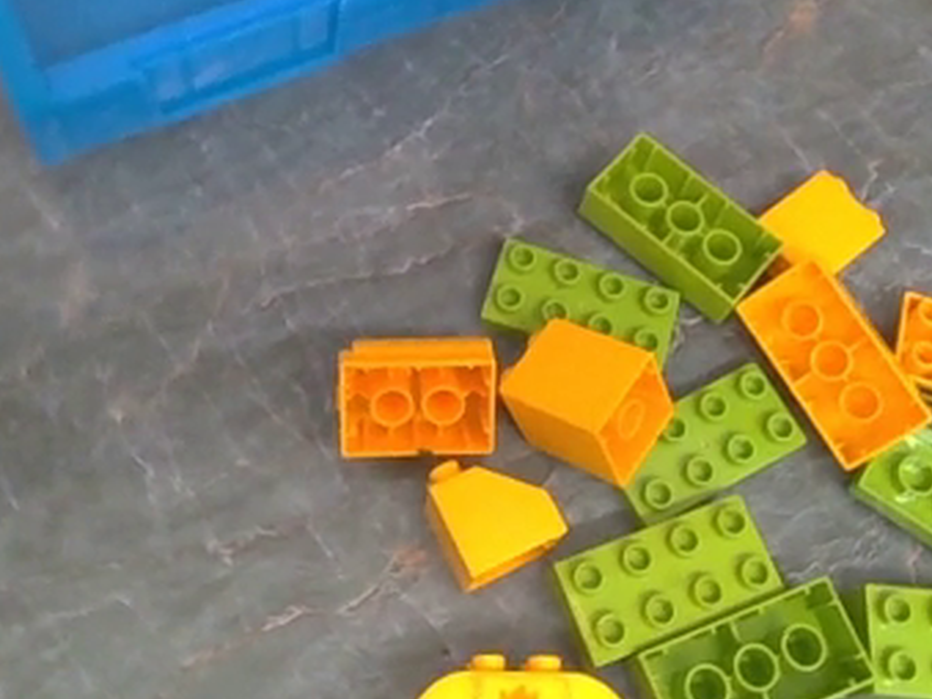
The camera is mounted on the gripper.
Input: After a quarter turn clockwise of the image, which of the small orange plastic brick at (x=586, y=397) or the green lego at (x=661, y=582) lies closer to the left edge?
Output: the green lego
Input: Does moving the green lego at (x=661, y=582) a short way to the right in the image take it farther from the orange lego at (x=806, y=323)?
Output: no
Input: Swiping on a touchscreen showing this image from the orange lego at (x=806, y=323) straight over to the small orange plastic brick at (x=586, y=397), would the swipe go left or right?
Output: left
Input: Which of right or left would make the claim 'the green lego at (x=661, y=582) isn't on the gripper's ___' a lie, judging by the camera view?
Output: right
